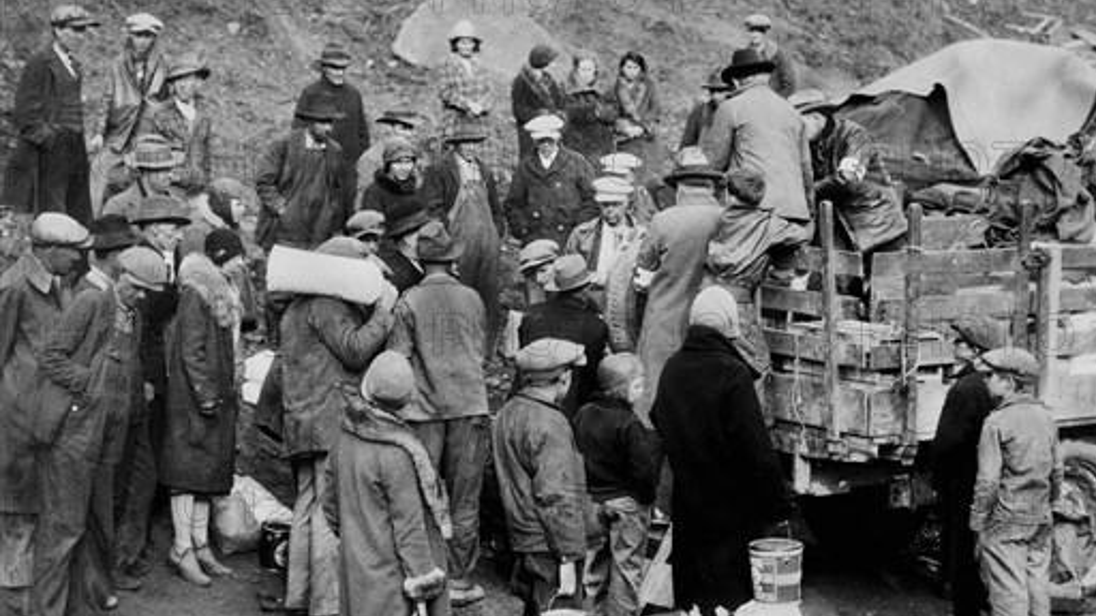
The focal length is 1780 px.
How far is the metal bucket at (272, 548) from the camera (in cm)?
956.2
